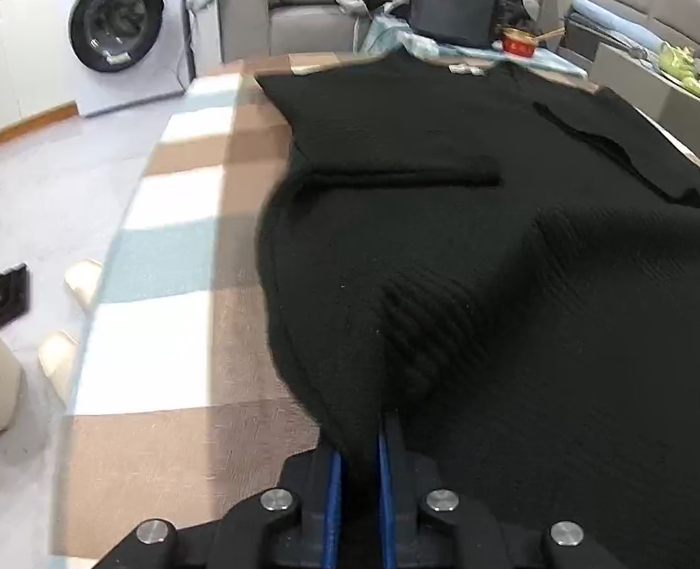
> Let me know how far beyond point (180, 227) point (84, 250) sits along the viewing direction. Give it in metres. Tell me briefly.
In this image, point (84, 250) is behind point (180, 227) by roughly 0.758 m.
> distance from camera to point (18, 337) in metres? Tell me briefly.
Point (18, 337) has a depth from the camera of 0.767 m.
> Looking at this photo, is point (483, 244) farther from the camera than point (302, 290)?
Yes.
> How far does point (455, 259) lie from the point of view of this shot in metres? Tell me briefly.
Measured from the camera, point (455, 259) is 0.186 m away.
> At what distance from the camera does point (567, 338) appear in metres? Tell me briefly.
Point (567, 338) lies at roughly 0.186 m from the camera.
